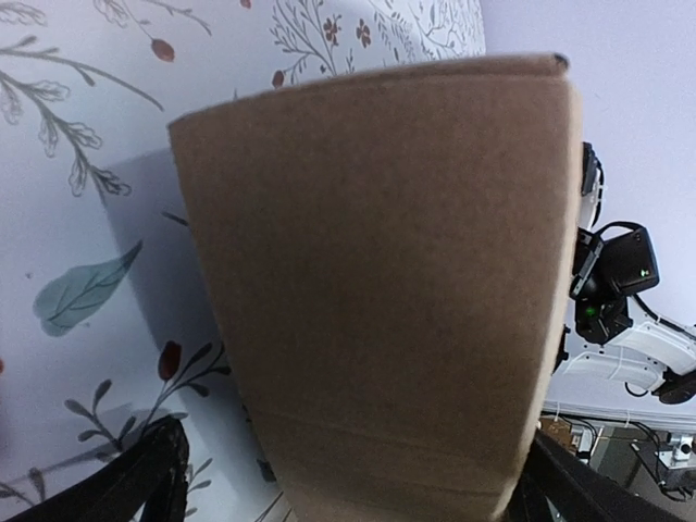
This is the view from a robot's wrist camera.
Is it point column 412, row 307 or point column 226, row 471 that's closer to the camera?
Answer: point column 412, row 307
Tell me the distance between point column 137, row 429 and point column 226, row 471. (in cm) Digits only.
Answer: 4
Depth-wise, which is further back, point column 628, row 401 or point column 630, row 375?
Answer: point column 628, row 401
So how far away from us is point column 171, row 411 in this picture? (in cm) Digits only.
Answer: 9
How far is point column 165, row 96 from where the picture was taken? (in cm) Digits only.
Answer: 8
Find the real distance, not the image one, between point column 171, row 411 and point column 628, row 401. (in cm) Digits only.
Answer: 93
